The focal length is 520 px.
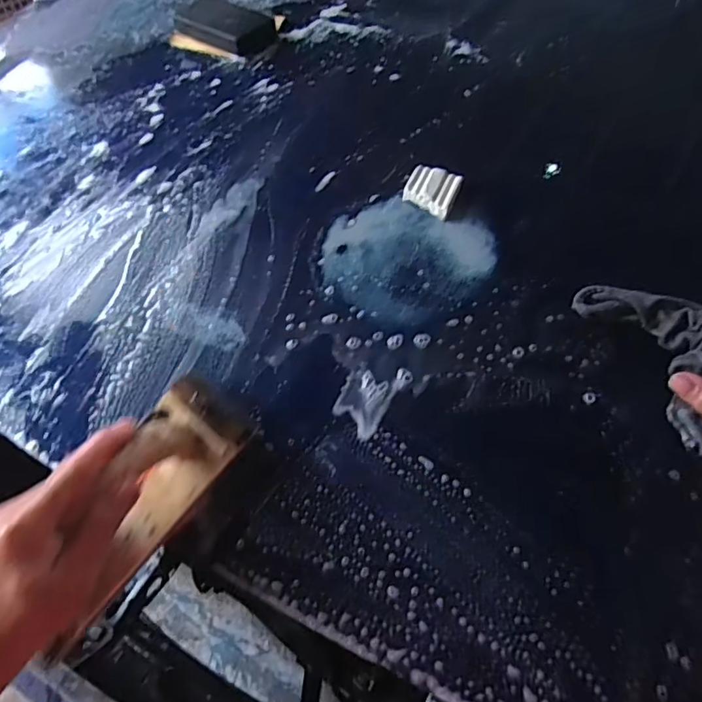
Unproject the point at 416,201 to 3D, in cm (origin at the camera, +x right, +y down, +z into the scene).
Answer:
(6.6, -15.2, 52.7)

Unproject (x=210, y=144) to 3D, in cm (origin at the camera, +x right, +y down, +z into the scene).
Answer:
(-16.6, -24.4, 61.4)

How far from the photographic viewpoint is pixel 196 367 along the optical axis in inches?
17.97

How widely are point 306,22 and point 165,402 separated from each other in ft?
2.098

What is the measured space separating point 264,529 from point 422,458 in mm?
133

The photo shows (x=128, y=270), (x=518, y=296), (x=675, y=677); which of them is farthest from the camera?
(x=128, y=270)

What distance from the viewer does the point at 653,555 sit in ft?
1.207

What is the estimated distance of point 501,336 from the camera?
449 millimetres

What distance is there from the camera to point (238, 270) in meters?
0.507

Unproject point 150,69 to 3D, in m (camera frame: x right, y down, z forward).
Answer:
(-0.282, -0.395, 0.730)

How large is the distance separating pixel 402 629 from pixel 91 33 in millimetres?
944

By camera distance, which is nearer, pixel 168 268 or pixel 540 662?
pixel 540 662

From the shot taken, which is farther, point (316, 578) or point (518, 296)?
point (518, 296)

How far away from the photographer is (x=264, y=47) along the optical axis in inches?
28.76

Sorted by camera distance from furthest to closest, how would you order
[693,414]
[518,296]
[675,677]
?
[518,296] > [693,414] > [675,677]

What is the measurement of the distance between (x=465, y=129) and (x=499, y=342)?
0.288 m

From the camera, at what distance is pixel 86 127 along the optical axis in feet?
2.155

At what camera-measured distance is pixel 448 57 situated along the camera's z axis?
0.692 meters

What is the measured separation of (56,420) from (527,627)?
0.417 m

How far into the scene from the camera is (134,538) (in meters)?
0.398

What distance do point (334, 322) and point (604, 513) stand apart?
26.2 centimetres

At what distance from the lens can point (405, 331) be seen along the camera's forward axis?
0.458 m

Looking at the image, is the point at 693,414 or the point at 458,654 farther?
the point at 693,414
